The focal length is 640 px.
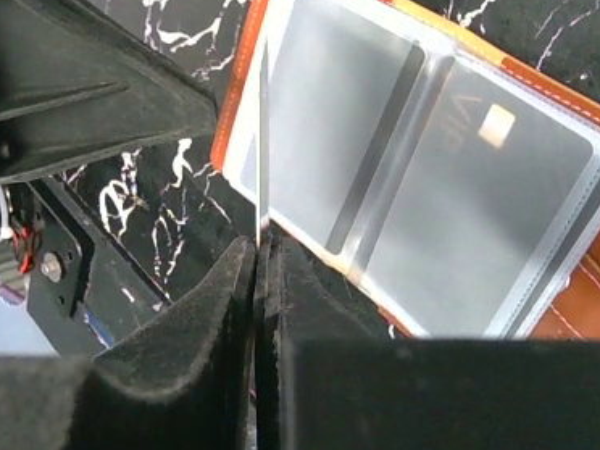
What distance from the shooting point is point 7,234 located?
0.419 m

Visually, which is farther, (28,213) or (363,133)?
(28,213)

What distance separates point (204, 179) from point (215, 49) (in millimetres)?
61

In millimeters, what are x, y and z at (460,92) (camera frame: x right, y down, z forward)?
(48, -39, 186)

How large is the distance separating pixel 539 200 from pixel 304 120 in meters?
0.089

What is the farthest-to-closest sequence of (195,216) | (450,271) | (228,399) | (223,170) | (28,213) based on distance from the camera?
(28,213) > (195,216) > (223,170) > (450,271) > (228,399)

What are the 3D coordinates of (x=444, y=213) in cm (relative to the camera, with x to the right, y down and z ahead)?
(4.5, -0.4, 19.9)

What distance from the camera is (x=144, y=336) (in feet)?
0.292

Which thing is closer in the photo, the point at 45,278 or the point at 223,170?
the point at 223,170

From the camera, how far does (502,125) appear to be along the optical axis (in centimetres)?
17.9

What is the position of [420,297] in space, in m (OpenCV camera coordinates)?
(0.040, 0.024, 0.215)

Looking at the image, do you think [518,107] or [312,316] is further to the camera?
[518,107]

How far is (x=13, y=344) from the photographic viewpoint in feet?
1.659

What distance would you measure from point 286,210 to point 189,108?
0.054m

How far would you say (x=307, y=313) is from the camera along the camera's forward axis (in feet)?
0.317

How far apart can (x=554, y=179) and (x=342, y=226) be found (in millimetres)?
80

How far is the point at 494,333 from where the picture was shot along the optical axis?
7.78 inches

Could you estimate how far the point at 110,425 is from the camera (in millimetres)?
45

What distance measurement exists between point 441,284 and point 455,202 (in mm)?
29

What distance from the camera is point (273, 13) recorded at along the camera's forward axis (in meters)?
0.225

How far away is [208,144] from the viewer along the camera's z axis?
28.6cm

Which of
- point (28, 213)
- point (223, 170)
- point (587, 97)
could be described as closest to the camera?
point (587, 97)

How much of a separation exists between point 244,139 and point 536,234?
0.121 m
